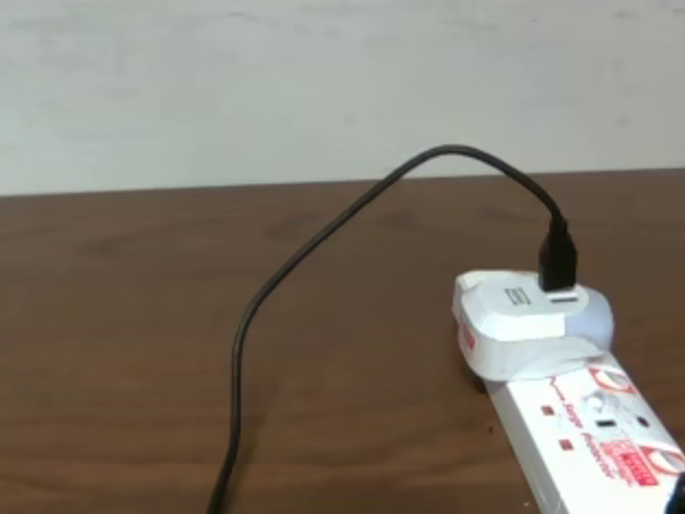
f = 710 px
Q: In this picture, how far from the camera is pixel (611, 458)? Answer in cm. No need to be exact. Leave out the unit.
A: 30
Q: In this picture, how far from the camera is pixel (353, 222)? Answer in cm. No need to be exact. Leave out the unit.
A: 56
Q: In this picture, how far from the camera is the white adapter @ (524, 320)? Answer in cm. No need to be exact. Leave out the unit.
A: 34
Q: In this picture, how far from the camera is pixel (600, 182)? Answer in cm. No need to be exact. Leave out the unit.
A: 63
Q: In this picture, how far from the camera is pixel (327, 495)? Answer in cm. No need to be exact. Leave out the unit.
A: 31
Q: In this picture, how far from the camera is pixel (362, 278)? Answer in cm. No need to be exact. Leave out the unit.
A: 48
